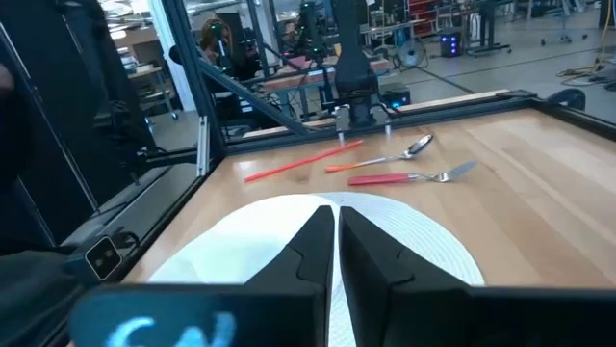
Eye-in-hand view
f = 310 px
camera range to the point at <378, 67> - 162.5 centimetres
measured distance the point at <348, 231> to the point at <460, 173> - 44.8 centimetres
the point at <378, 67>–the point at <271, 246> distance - 144.4 centimetres
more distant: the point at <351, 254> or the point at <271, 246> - The point at <271, 246>
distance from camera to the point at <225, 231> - 44.7 centimetres
